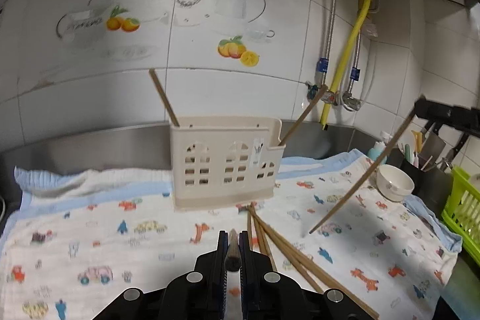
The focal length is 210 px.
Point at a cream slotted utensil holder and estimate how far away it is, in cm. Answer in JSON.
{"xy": [226, 161], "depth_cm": 31.0}
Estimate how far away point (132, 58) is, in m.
0.287
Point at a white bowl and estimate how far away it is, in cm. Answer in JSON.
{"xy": [395, 190], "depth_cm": 41.4}
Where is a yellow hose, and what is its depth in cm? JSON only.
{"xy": [342, 66], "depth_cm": 44.6}
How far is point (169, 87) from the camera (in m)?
0.352
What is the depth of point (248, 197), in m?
0.370
